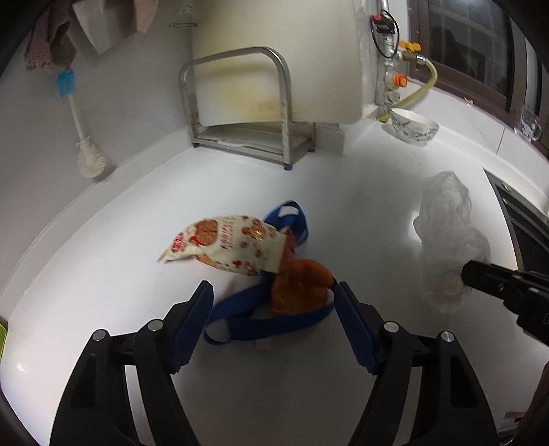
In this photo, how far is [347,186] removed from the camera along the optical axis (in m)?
0.251

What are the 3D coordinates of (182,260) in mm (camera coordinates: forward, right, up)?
(184, -87, -29)

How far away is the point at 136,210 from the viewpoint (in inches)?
9.61

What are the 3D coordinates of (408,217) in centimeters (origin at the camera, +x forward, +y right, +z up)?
(20.8, 15.4, 1.5)

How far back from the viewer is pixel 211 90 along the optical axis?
27.4cm

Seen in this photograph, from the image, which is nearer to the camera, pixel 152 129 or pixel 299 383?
pixel 299 383

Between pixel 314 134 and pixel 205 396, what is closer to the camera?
pixel 205 396

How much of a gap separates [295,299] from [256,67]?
264 millimetres

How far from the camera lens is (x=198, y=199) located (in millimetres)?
248

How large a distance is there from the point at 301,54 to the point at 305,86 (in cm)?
4.2

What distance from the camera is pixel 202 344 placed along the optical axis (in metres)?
0.129

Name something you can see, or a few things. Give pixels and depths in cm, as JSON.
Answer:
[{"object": "glossy white countertop", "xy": [103, 274], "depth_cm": 17.1}, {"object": "looped blue webbing strap", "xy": [261, 323], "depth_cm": 11.8}]

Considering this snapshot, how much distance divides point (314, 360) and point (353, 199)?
0.178 metres

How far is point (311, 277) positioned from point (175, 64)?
15.67 inches

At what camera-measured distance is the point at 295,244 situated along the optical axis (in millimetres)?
168

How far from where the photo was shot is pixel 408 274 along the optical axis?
0.158 m

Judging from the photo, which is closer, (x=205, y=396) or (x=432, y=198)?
(x=205, y=396)

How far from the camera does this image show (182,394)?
0.101 meters
